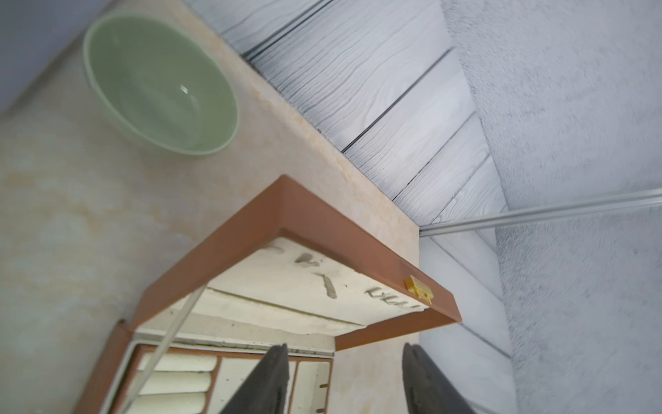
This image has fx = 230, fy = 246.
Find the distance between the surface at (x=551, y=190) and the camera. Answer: 0.545 meters.
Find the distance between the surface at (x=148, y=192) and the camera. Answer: 0.226 meters.
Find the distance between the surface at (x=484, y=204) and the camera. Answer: 0.632 meters.
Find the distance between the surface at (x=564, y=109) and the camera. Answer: 0.377 meters.
